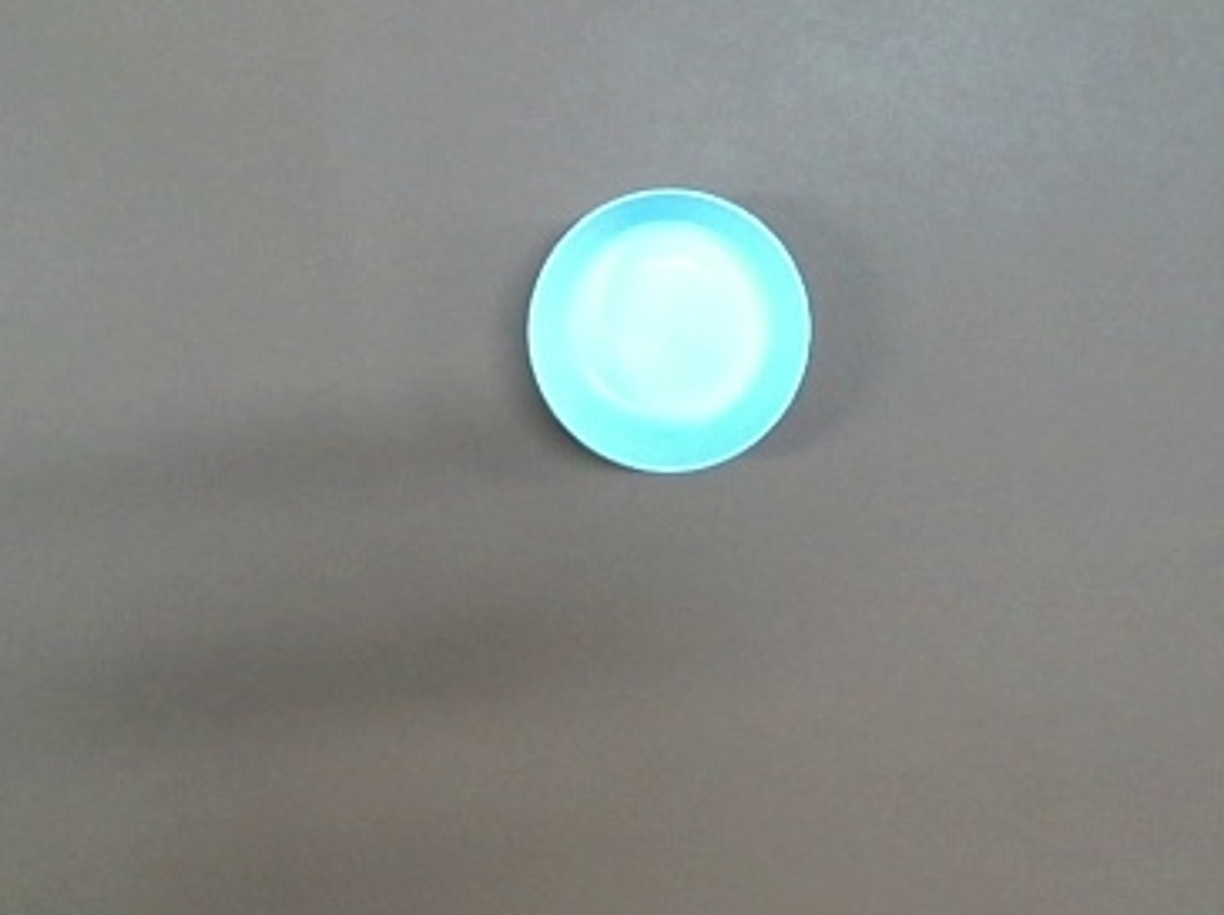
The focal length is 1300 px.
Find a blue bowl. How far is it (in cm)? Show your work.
Position in the image: (675, 330)
Opposite edges: (568, 434), (769, 232)
Apparent span = √((769 - 568)² + (434 - 232)²) = 285 px
Physical span ≈ 12.4 cm
Distance = focal length · physical span / apparent span = 1300 · 12.4 / 285 = 56.6 cm
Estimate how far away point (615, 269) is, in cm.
58.1
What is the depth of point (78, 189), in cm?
58.7
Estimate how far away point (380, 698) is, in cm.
63.5
